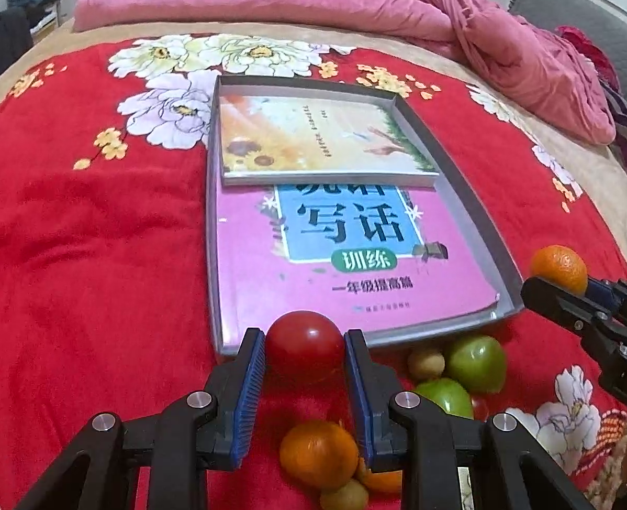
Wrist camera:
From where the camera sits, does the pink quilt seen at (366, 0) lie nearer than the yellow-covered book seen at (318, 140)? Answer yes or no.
no
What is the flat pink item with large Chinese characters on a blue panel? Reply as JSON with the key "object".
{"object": "book"}
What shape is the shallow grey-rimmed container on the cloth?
It is rectangular.
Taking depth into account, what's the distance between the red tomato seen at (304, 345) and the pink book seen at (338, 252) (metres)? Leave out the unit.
0.127
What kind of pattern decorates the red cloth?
It has a floral pattern with large pale blossoms and small yellow flowers.
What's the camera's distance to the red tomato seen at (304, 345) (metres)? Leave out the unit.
0.112
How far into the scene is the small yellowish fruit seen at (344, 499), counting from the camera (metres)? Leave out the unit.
0.135
